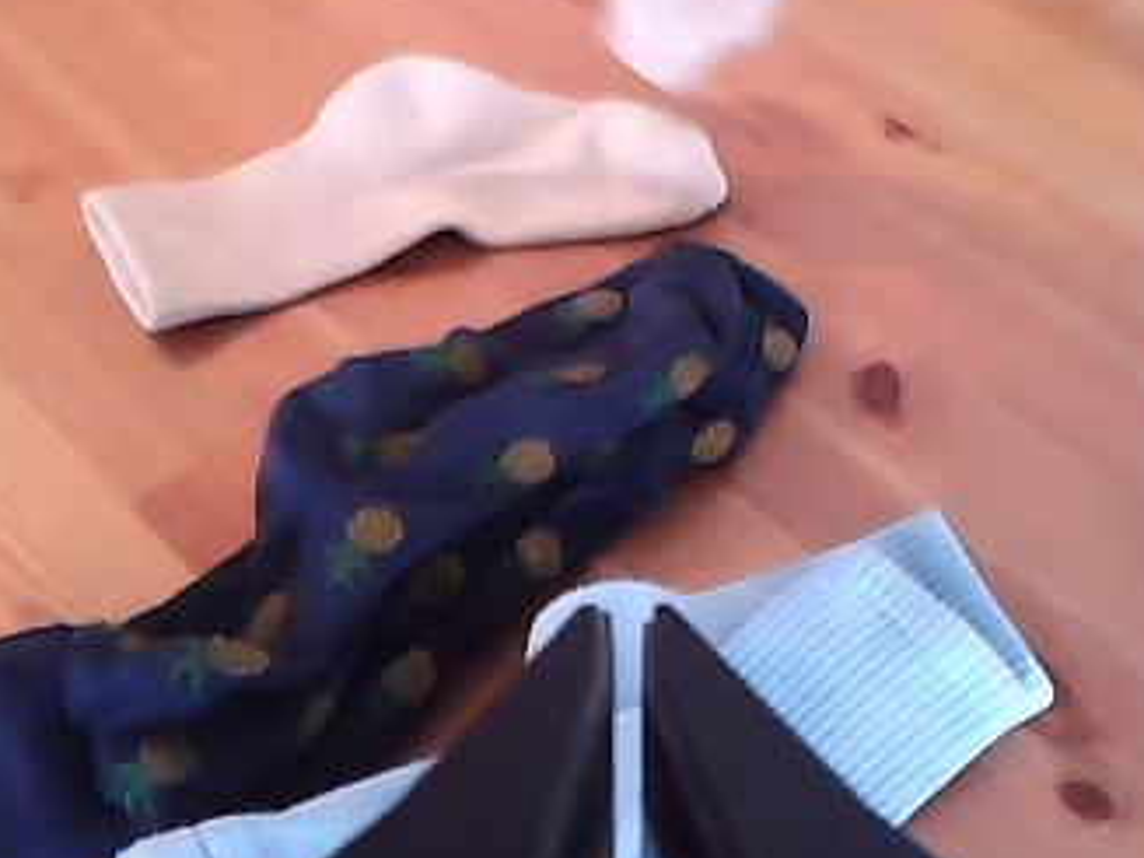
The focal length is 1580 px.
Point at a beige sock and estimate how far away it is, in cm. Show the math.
Location: (418, 148)
Edge pixels: (92, 232), (668, 115)
Size in the image = sqrt((668 - 92)^2 + (232 - 115)^2) = 588 px
Physical size ≈ 20.6 cm
Distance = focal length * physical size / size in the image = 1580 * 20.6 / 588 = 55.4 cm
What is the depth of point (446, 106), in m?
0.569
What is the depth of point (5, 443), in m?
0.488
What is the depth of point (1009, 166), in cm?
60.8
